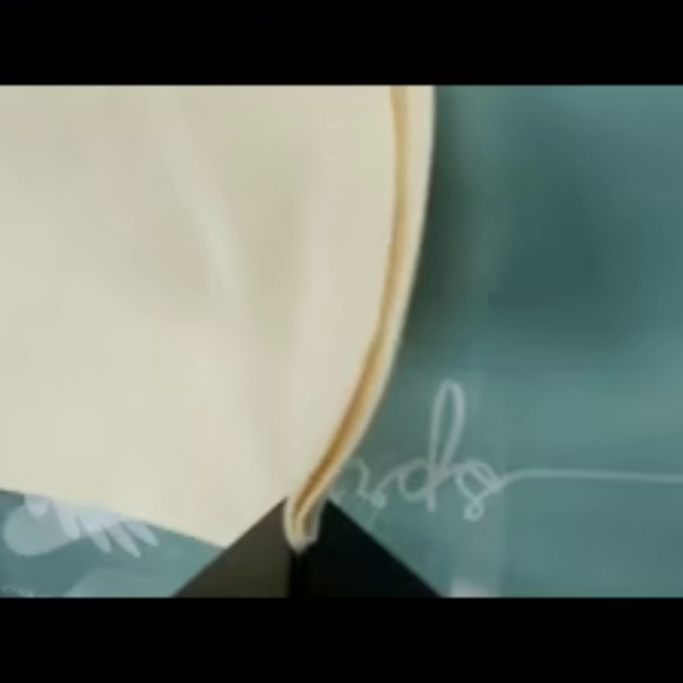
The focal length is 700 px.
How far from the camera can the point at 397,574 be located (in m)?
0.142

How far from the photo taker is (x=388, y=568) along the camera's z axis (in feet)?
0.471
